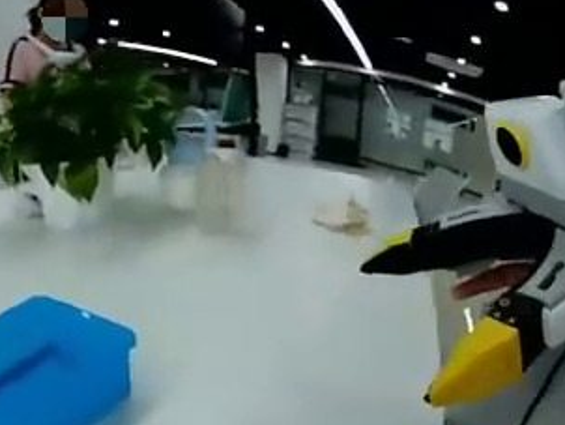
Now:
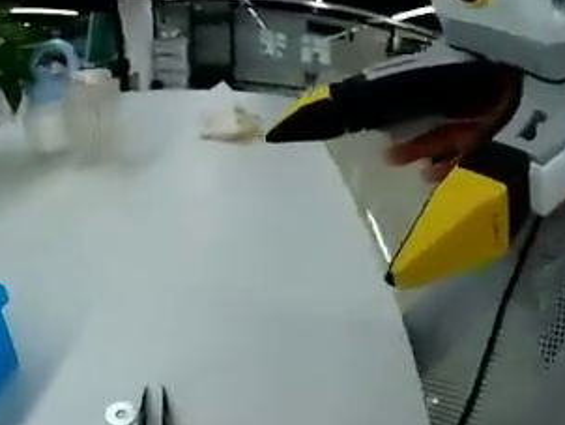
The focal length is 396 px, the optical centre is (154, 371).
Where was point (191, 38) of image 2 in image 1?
[321, 107]
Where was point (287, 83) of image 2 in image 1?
[407, 166]
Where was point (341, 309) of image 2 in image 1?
[395, 404]
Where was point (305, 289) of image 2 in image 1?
[370, 382]
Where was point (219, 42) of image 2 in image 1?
[347, 115]
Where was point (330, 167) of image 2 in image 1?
hidden
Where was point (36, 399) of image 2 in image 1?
[139, 422]
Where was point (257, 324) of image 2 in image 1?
[323, 403]
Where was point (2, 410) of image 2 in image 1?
[111, 424]
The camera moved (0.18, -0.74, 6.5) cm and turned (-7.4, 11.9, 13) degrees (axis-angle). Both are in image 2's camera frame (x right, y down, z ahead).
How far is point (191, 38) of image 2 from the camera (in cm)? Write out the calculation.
Match in image 1: (321, 107)
Lens distortion: too large to triangulate
Depth ≈ 405.4 cm
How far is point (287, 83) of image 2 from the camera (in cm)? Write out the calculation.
Match in image 1: (407, 166)
Lens distortion: too large to triangulate
Depth ≈ 418.6 cm
